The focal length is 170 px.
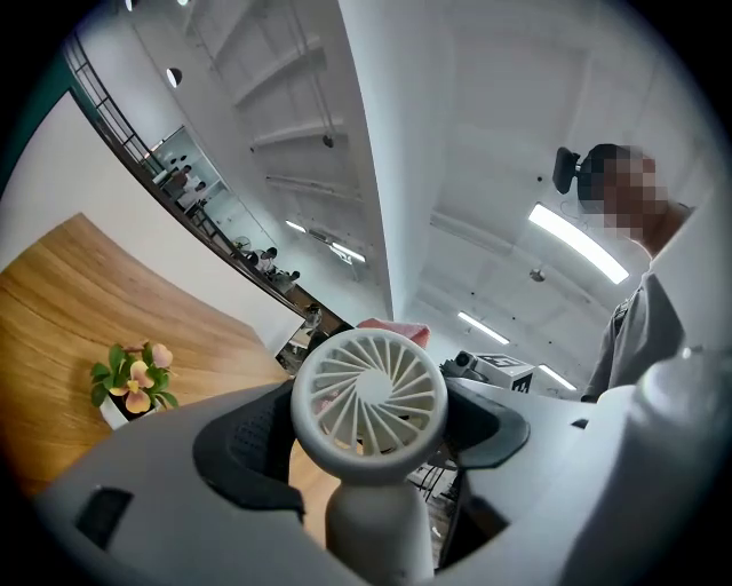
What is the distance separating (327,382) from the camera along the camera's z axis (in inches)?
3.67

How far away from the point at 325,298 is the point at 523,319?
517.2 cm

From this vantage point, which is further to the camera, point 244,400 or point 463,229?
point 463,229

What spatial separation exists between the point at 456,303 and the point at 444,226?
7.077ft

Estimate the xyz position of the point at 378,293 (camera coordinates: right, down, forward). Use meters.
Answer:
(0.397, -0.093, 5.077)

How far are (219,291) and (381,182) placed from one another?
1.436m

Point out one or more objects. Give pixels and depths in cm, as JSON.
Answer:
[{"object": "fan", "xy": [370, 394], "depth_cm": 8.7}]

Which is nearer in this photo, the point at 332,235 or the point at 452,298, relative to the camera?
the point at 452,298

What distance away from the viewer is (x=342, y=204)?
4019 mm

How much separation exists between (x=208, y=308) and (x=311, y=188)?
4.504m

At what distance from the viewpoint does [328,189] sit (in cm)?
381.5

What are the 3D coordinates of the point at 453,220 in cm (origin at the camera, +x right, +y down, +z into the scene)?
(149.3, -128.6, 258.6)

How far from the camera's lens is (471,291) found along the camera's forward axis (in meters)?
3.408

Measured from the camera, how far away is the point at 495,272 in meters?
2.704

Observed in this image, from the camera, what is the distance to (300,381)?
86mm

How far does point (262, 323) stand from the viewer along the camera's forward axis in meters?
1.053

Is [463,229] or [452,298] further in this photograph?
[452,298]

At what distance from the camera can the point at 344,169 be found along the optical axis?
3.079 metres
